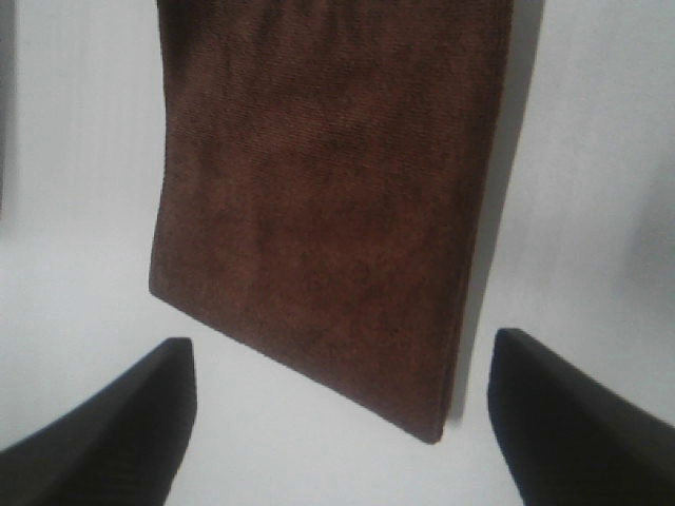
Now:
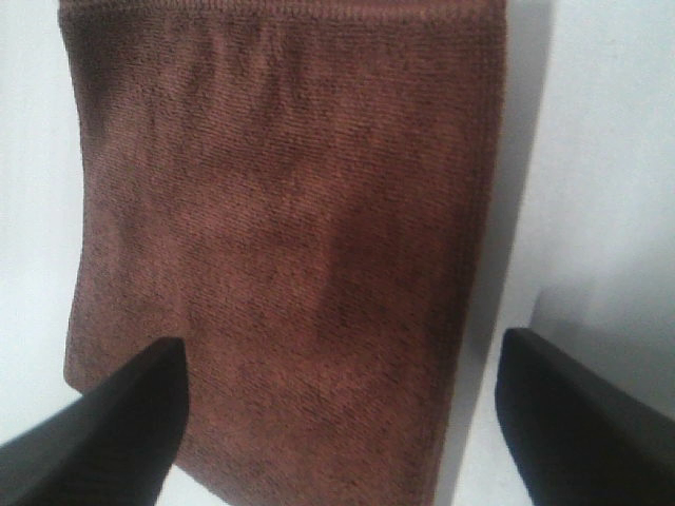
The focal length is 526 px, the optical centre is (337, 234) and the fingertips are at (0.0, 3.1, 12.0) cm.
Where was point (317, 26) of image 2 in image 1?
out of view
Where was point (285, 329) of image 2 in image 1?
[339, 219]
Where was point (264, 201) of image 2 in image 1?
[322, 117]
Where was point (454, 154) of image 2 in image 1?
[475, 56]
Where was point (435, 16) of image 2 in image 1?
out of view
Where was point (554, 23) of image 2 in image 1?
out of view
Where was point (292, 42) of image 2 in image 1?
out of view
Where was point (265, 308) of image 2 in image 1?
[323, 204]
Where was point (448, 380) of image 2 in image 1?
[471, 230]
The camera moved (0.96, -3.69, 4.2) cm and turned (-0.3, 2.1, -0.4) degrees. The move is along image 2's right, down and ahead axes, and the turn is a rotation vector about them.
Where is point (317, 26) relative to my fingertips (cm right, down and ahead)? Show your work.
Match in image 1: out of view, so can't triangulate
Depth by eye ≈ 14.3 cm
Right of the camera = (x − centre x) × depth ÷ focal length = (317 − 337) × 14.3 ÷ 526 = -0.5 cm
Down from the camera = (y − centre y) × depth ÷ focal length = (26 − 234) × 14.3 ÷ 526 = -5.7 cm
Offset = (right, down, depth) − fingertips = (-0.5, -5.7, 14.3) − (0.0, 3.1, 12.0) = (-0.5, -8.8, 2.3) cm
Between the fingers? no
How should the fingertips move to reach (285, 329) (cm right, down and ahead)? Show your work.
Match in image 1: (339, 219)
Lens distortion: small
Without the rotation = (339, 219) rotated by (0.3, -2.1, 0.4) degrees = (320, 216)
Parallax in y = 216 − 329 = -113 px
Pixels from centre = 216 − 234 = -18 px
Depth = (focal length × move down − pixels from centre × move ahead) ÷ parallax = (526 × (-3.69) − (-18) × 4.2) ÷ (-113) = (-1940.94 − (-75.6)) ÷ (-113) = -1865.34 ÷ (-113) = 16.5 cm
Right of the camera = (x − centre x) × depth ÷ focal length = (285 − 337) × 16.5 ÷ 526 = -1.6 cm
Down from the camera = (y − centre y) × depth ÷ focal length = (329 − 234) × 16.5 ÷ 526 = 3.0 cm
Offset = (right, down, depth) − fingertips = (-1.6, 3.0, 16.5) − (0.0, 3.1, 12.0) = (-1.6, -0.1, 4.5) cm
Between the fingers? no
